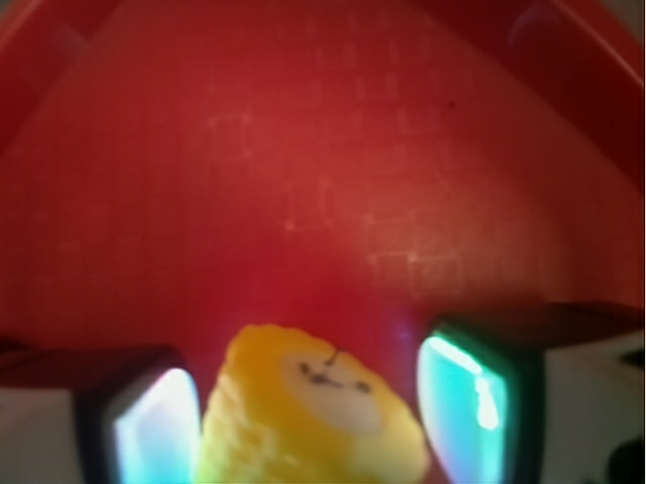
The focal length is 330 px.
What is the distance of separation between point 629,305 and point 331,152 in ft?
0.229

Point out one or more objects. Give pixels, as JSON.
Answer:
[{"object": "corn cob", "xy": [314, 413]}]

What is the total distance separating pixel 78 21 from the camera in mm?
73

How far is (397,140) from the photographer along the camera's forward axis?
2.72 inches

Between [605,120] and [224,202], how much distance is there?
0.081 m

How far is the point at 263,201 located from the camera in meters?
0.071

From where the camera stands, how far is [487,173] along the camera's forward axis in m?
0.067

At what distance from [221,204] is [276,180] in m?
0.013

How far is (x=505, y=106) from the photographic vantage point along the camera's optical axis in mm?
67

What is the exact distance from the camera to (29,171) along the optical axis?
0.254ft

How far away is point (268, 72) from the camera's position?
2.87 inches

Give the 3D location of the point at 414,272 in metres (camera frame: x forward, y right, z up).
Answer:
(0.067, 0.022, -0.005)

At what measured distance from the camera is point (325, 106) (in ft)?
0.233

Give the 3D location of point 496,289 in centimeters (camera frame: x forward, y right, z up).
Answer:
(6.5, 3.8, -0.9)

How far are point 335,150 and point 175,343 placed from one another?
0.054 m
